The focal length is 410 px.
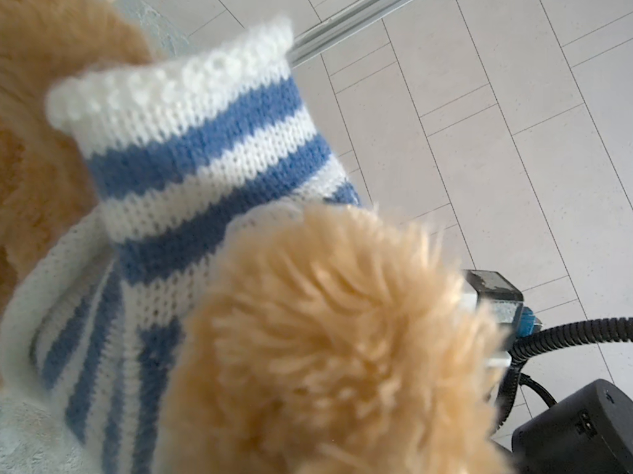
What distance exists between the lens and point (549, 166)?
681 millimetres

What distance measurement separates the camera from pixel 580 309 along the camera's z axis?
65.0cm

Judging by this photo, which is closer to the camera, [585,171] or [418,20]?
[585,171]

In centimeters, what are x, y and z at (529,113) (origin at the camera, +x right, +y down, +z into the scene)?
(37.0, -19.9, 69.8)

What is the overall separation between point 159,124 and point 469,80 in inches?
30.07

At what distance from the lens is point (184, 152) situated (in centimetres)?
8.2

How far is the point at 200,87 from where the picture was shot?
0.082 metres

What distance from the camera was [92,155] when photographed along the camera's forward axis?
7.9 centimetres

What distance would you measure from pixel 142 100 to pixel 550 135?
0.757 m

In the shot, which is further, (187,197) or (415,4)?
(415,4)

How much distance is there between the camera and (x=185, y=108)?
0.080 meters

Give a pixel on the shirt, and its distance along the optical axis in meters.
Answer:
(182, 157), 0.082 meters

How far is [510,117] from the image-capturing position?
70.7 centimetres

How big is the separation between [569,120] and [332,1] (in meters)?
0.463

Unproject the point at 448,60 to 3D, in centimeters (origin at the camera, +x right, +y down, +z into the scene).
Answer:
(24.4, -30.3, 75.0)

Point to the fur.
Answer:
(328, 362)

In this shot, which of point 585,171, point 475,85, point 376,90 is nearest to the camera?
point 585,171

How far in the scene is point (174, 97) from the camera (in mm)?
79

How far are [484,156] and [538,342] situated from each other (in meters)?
0.580
